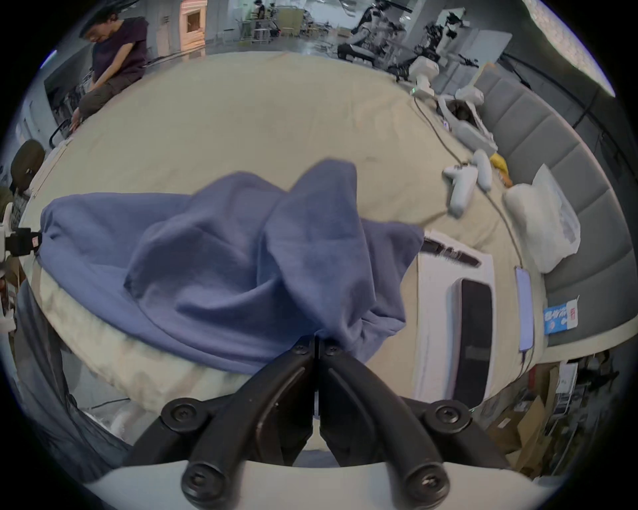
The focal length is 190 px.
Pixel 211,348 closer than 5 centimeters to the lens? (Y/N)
N
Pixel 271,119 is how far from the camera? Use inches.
The camera is 9.4 inches from pixel 271,119.
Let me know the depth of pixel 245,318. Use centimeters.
Around 12.3 centimeters.
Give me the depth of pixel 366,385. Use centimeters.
Roughly 5.9 centimeters from the viewpoint.
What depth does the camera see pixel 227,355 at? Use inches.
That's 4.6 inches.
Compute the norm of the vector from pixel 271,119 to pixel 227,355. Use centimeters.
Straight line: 31.0 centimeters.
